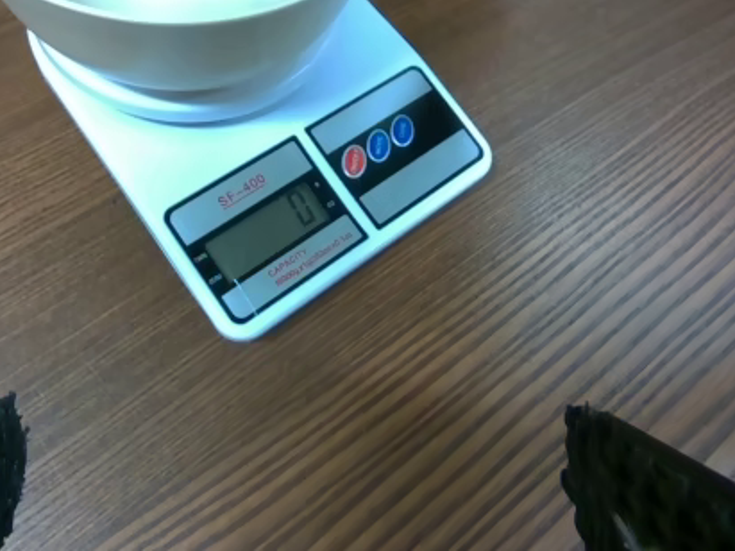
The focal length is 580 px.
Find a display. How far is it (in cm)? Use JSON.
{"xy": [256, 238], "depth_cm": 23.9}
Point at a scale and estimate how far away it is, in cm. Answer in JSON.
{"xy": [276, 194], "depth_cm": 24.6}
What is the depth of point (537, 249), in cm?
27.6
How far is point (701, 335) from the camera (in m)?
0.271
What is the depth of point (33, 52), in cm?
28.1
